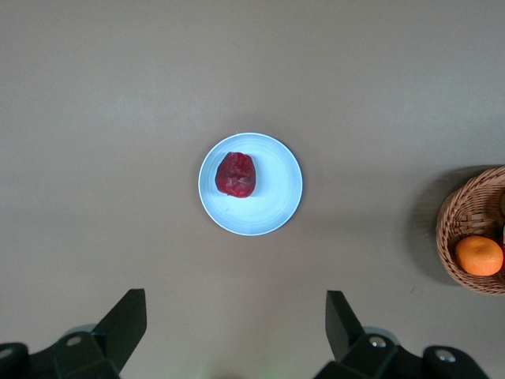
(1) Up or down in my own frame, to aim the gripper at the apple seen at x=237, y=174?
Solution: It's up.
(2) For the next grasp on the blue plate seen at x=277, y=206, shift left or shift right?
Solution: That's right.
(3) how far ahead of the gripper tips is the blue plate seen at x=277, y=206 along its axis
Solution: 0.443 metres from the fingertips.
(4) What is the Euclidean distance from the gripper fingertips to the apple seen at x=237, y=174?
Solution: My estimate: 0.376 metres.
